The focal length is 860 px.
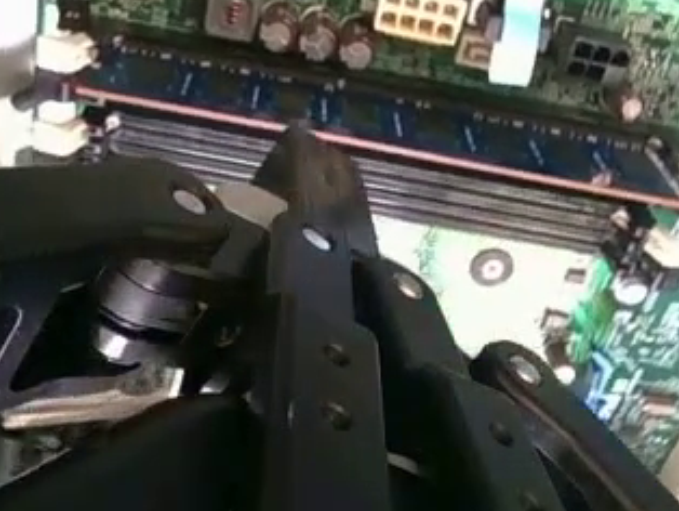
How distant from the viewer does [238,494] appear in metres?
0.075

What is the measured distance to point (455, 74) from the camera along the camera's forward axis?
0.201 meters

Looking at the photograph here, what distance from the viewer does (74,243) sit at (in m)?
0.095

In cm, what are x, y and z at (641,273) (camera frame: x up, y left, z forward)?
(-0.4, -7.3, 21.4)

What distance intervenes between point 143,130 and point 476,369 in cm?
11.6

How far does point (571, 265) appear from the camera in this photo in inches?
9.17

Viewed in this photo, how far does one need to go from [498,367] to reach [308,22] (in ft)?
0.326

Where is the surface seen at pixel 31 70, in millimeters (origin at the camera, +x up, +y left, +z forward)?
(46, 77, 206)

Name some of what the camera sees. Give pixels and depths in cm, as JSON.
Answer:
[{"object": "ram", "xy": [368, 120], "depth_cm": 18.1}]

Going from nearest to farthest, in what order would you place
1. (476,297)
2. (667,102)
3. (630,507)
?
(630,507)
(667,102)
(476,297)

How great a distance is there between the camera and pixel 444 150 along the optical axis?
0.177m

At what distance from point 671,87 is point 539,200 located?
0.040m

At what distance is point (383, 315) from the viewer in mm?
115

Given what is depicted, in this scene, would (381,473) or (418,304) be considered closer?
(381,473)

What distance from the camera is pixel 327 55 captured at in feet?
0.625

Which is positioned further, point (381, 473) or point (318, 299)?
point (318, 299)

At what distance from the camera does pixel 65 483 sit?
0.070 m

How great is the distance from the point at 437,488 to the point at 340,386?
1.4 cm
